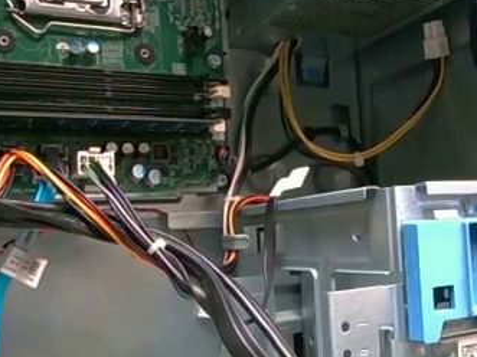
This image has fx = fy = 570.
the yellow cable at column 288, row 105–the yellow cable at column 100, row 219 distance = 14.0 centimetres
